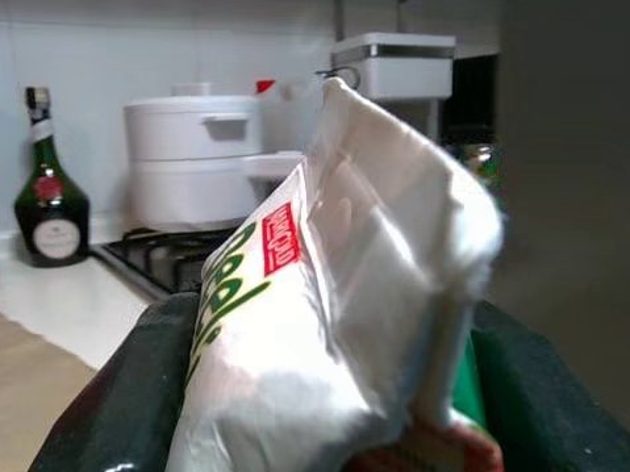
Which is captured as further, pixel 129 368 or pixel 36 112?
pixel 36 112

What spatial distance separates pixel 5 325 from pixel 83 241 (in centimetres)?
24.0

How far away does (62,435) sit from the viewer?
58 millimetres

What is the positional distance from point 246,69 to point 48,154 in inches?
15.33

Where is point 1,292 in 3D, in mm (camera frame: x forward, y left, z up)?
(599, 369, -67)

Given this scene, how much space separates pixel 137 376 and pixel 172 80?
0.874m

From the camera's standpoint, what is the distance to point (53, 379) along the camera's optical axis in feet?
1.248

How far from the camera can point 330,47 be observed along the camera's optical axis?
1.041m

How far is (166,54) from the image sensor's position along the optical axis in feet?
2.803

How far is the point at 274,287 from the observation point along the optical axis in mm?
69

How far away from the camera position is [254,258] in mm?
77

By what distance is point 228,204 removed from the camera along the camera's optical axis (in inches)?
27.25

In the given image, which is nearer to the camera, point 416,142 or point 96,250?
point 416,142

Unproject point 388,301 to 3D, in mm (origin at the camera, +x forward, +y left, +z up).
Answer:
(67, -9, -8)

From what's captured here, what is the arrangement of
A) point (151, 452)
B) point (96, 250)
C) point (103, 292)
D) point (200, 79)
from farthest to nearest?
point (200, 79) > point (96, 250) > point (103, 292) > point (151, 452)

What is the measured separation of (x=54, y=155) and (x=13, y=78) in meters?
0.143

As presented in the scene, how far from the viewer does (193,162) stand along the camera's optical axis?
664 millimetres

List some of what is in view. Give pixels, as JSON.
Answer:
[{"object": "carton", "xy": [339, 379]}]
